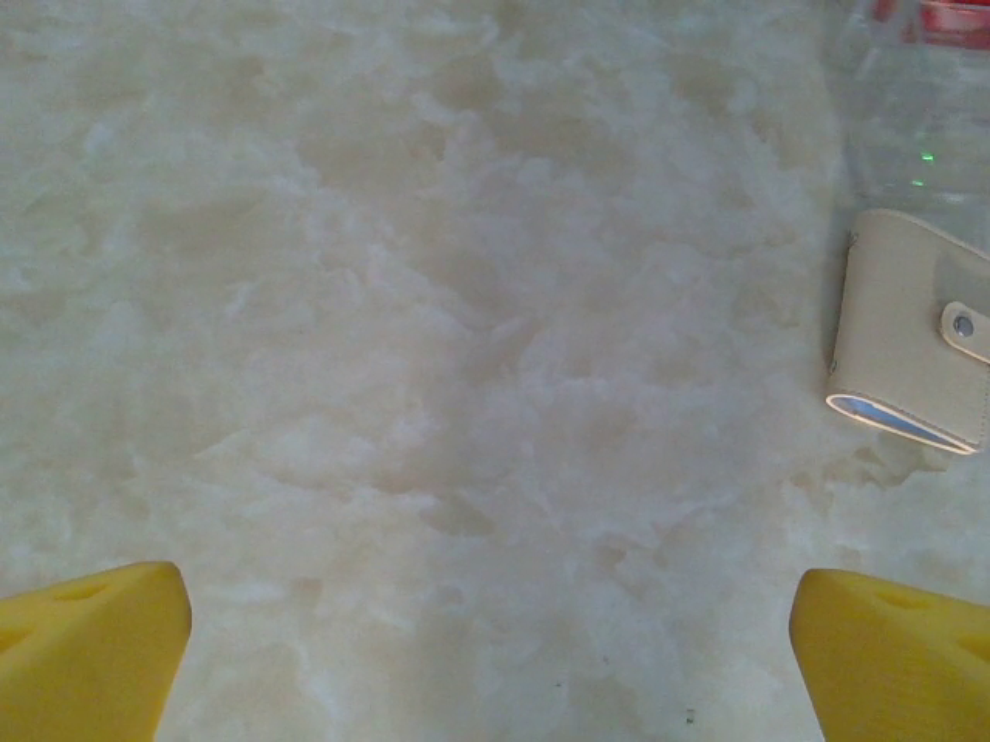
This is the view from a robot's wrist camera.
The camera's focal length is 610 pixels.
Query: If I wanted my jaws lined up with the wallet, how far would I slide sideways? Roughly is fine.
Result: right: 189 millimetres
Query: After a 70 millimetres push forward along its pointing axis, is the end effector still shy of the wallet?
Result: yes
